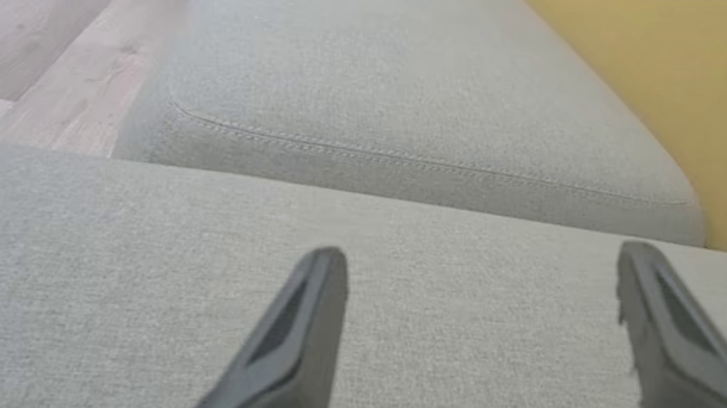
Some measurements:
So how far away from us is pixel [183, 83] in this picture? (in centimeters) 61.0 cm
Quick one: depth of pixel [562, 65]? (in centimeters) 87.4 cm
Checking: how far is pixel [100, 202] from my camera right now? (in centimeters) 36.9 cm
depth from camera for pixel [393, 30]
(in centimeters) 76.3 cm
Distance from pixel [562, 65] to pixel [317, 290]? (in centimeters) 84.5 cm
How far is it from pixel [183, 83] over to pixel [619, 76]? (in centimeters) 63.0 cm
